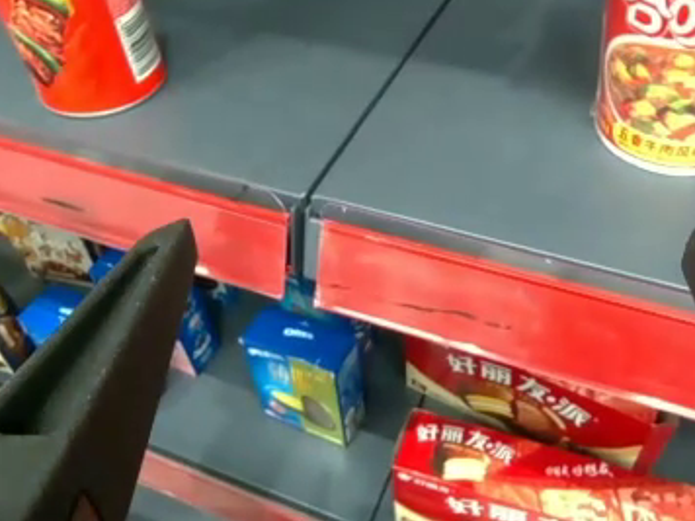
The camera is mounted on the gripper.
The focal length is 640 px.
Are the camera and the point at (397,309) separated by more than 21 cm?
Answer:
yep
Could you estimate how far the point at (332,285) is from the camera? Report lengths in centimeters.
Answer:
28.9 cm
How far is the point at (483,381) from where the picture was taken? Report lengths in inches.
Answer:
24.7 in
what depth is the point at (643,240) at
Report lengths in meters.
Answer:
0.253 m
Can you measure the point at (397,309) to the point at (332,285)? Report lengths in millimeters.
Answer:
31 mm
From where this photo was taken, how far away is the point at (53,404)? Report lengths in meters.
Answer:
0.085 m
